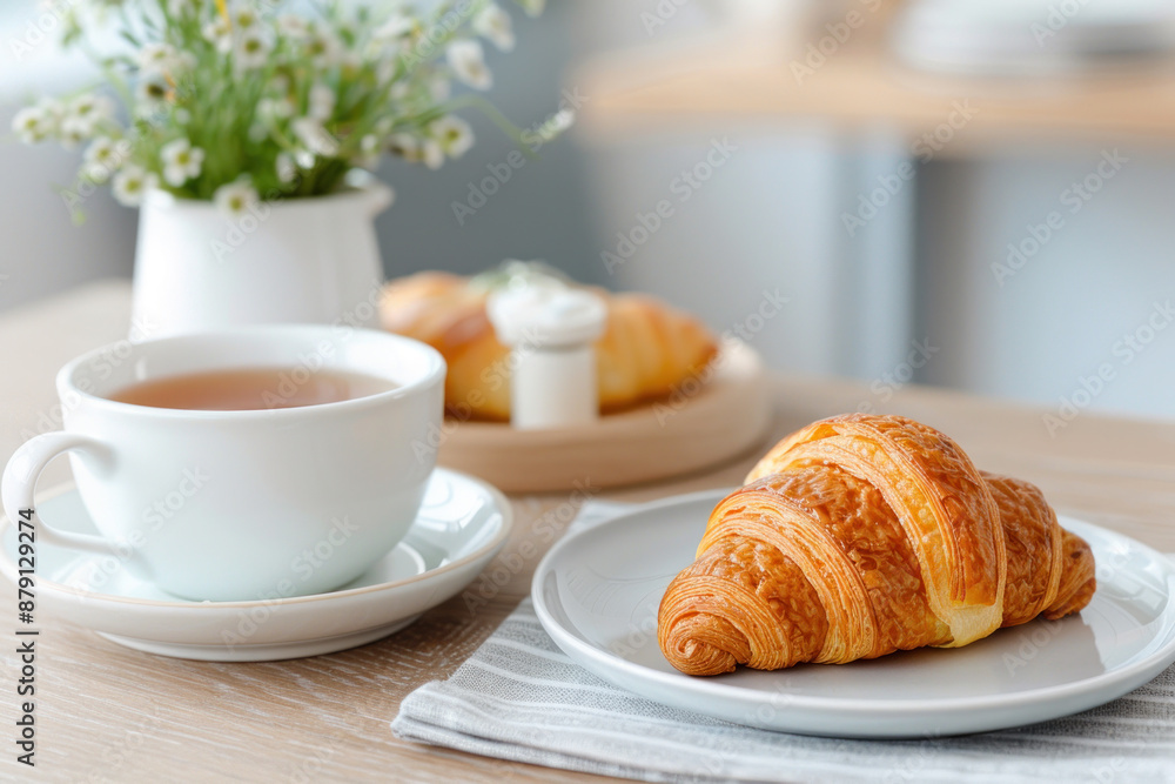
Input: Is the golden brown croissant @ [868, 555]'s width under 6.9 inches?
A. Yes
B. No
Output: A.
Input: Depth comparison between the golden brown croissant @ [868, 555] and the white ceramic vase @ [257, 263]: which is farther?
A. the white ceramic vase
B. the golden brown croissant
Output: A.
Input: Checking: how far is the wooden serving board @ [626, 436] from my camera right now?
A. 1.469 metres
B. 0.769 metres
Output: B.
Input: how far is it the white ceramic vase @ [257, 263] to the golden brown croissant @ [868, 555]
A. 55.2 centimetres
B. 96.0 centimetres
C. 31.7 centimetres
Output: C.
